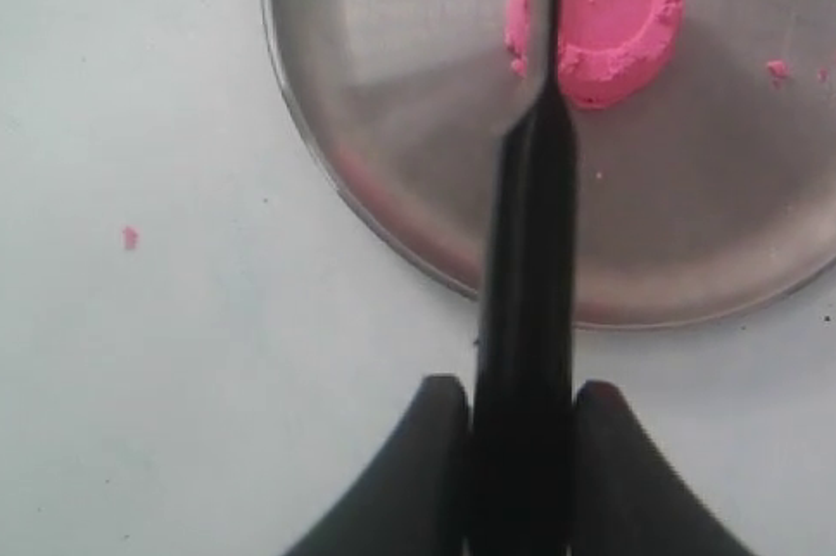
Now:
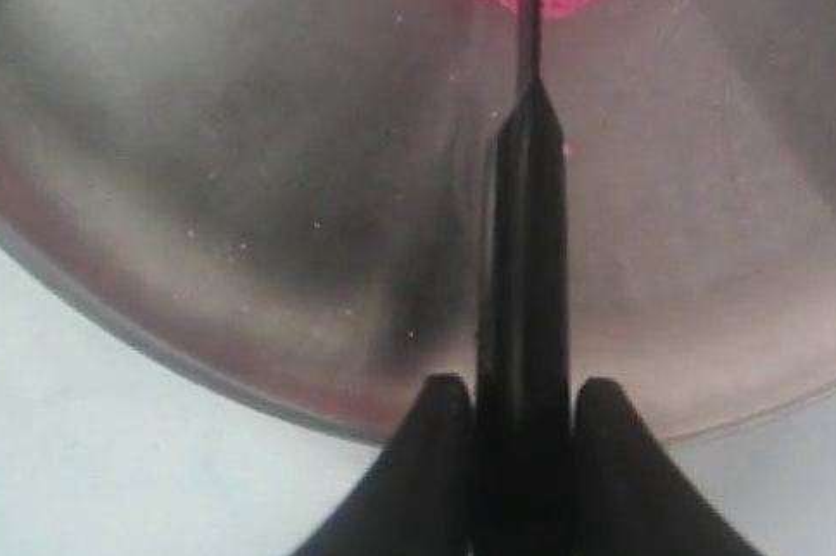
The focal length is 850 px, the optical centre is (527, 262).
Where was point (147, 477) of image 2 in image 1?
[375, 348]
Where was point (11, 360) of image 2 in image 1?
[318, 280]
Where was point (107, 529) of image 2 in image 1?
[351, 373]
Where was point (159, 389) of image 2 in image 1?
[387, 302]
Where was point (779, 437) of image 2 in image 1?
[727, 371]
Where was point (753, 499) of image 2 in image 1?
[712, 406]
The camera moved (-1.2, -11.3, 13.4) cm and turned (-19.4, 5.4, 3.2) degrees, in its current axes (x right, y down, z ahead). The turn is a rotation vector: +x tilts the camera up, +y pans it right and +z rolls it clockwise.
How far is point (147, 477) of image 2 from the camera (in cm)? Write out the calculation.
In image 1: (375, 348)
Lens distortion: small
With the camera's turn undone = (375, 348) rotated by (19.4, -5.4, -3.2) degrees = (283, 66)
Disparity in y = 66 − 477 = -411 px
Pixels from centre = 66 − 262 = -196 px
Depth = (focal length × move down − pixels from centre × move ahead) ÷ disparity = (850 × (-11.3) − (-196) × 13.4) ÷ (-411) = (-9605 − (-2626.4)) ÷ (-411) = -6978.6 ÷ (-411) = 17.0 cm
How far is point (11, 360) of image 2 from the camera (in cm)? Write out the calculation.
In image 1: (318, 280)
Lens distortion: small
With the camera's turn undone = (318, 280) rotated by (19.4, -5.4, -3.2) degrees = (210, -6)
Disparity in y = -6 − 360 = -366 px
Pixels from centre = -6 − 262 = -268 px
Depth = (focal length × move down − pixels from centre × move ahead) ÷ disparity = (850 × (-11.3) − (-268) × 13.4) ÷ (-366) = (-9605 − (-3591.2)) ÷ (-366) = -6013.8 ÷ (-366) = 16.4 cm
